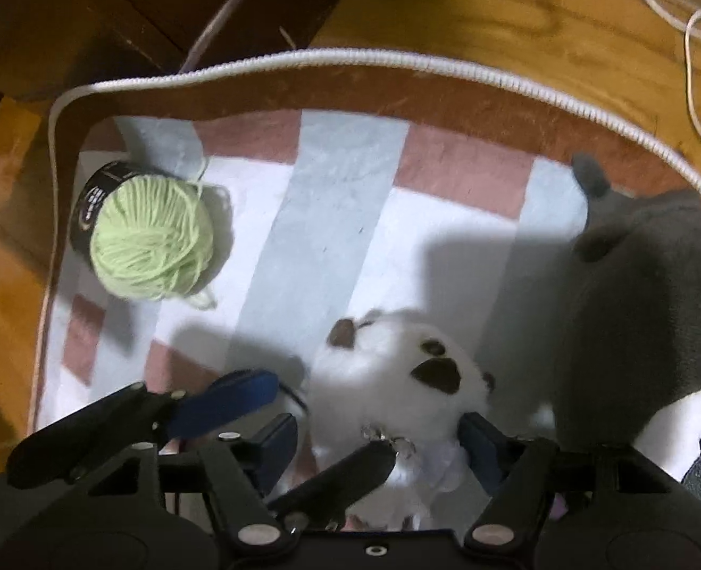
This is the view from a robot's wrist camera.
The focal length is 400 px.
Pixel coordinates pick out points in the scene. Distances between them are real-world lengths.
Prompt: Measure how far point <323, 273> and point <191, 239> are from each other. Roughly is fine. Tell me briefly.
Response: distance from point <323, 273> to point <191, 239> is roughly 3 in

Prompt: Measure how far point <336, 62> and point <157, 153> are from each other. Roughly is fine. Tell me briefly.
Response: distance from point <336, 62> to point <157, 153> is roughly 6 in

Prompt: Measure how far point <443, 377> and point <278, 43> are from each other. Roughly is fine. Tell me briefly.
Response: distance from point <443, 377> to point <278, 43> is roughly 9 in

